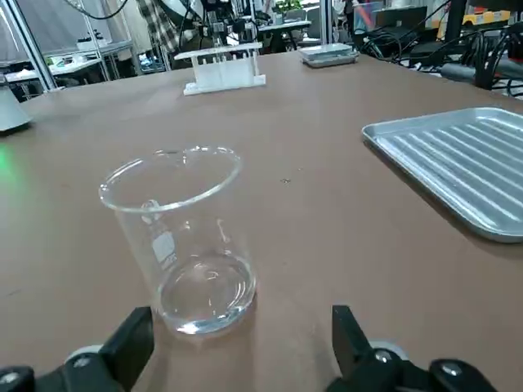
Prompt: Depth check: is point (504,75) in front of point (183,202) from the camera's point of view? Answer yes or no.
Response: No.

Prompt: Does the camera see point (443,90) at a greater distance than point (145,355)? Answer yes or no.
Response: Yes.

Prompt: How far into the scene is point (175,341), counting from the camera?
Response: Approx. 19.5cm.

